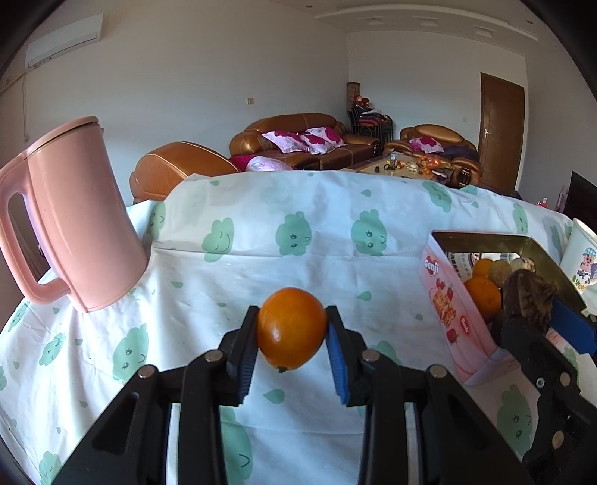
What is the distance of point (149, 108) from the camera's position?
1519 millimetres

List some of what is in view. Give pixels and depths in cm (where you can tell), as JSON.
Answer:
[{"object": "box", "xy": [447, 305], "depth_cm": 15.8}, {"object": "brown fruit", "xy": [529, 294]}, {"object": "pink kettle", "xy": [75, 220]}]

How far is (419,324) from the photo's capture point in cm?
17.3

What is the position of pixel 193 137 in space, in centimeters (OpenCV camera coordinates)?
(-104.2, -124.4, 202.2)

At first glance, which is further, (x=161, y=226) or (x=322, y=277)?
(x=161, y=226)

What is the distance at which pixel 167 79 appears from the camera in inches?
58.84

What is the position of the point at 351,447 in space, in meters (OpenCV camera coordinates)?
(0.036, 0.117, 0.099)

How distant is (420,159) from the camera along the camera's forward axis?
177.7 cm

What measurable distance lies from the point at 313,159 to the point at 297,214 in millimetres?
2077

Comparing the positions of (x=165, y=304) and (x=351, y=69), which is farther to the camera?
(x=351, y=69)

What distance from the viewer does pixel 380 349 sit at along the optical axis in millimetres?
157

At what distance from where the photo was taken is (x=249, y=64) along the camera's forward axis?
2.048 metres

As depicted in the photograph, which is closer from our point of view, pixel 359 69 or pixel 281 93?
pixel 281 93

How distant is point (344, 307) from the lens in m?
0.197

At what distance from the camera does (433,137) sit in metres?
2.836

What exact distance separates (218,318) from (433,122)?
4503mm

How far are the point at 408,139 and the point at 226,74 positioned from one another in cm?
294.6

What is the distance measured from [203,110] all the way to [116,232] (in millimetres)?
2436
